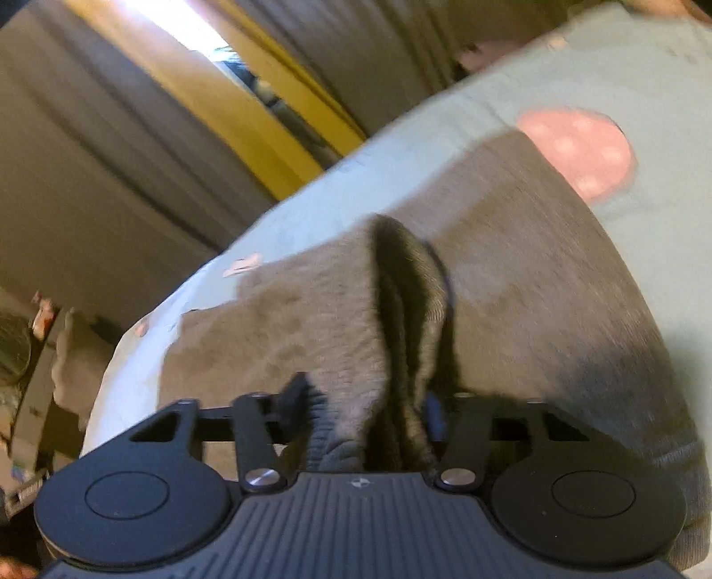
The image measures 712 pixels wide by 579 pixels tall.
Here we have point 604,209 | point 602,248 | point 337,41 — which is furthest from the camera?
point 337,41

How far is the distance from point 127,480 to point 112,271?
5.199ft

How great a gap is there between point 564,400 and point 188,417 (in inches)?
5.52

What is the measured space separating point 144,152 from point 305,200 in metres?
0.920

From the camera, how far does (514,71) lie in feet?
1.037

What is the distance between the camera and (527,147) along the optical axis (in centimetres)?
18.0

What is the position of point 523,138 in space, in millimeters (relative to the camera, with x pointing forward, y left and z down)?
(187, -109, -111)

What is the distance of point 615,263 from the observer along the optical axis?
4.80 inches

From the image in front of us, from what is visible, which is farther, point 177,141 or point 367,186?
point 177,141

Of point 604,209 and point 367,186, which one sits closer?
point 604,209

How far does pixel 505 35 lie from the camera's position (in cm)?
79.0

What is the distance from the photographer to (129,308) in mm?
1340

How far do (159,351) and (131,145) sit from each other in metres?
0.881

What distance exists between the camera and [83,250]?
108.1 centimetres

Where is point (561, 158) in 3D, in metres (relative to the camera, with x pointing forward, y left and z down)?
(0.200, -0.149, -0.108)

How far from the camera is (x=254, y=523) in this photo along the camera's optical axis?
0.043 metres

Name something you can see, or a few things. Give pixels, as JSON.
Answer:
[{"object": "pants", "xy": [400, 302]}]

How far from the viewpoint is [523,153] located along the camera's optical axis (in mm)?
178
